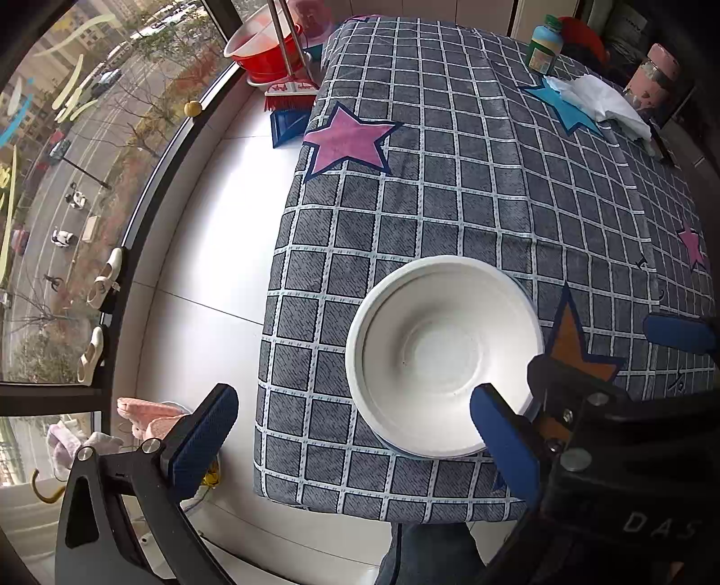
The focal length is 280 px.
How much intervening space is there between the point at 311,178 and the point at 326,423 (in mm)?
252

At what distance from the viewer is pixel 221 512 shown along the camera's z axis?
2.683 feet

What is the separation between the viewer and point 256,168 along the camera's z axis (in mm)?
1023

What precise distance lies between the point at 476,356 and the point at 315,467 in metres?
0.185

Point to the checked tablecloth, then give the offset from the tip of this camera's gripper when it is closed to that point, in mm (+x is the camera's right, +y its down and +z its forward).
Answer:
(450, 179), offset (105, -172, 137)

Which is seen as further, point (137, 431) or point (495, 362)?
point (137, 431)

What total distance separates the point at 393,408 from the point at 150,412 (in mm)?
985

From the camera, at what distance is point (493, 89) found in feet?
0.888

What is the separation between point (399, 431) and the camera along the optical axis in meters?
0.198

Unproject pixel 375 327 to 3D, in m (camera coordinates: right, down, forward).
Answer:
(0.017, 0.017, 0.216)

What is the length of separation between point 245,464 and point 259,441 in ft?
2.610

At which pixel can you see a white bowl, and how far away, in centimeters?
(443, 355), 23.0 centimeters

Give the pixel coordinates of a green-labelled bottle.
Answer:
[545, 44]

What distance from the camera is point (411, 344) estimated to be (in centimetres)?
23.2

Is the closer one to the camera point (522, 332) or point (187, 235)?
point (522, 332)

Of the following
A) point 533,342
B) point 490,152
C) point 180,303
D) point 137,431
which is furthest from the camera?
point 180,303

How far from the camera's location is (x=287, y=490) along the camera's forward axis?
9.18 inches

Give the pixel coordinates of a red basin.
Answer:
(266,45)

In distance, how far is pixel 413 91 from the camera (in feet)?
0.945

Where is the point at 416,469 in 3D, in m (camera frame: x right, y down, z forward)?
(0.059, 0.155, 0.225)

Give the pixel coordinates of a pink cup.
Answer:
(654, 76)

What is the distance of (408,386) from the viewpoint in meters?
0.227
